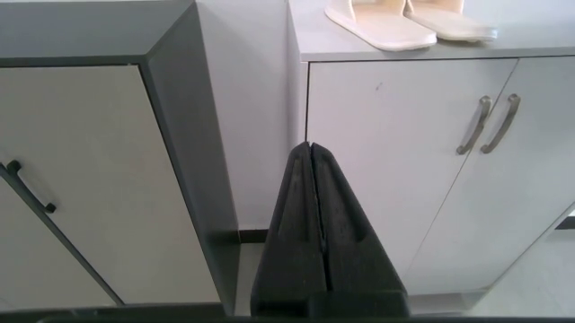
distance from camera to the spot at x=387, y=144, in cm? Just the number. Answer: 44.0
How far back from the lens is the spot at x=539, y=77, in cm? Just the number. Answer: 37.8
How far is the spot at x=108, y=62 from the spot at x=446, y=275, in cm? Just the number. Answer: 80.5
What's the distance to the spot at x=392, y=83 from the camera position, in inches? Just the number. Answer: 14.8
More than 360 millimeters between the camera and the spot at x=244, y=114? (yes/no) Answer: Yes
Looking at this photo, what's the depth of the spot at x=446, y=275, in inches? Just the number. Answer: 28.0
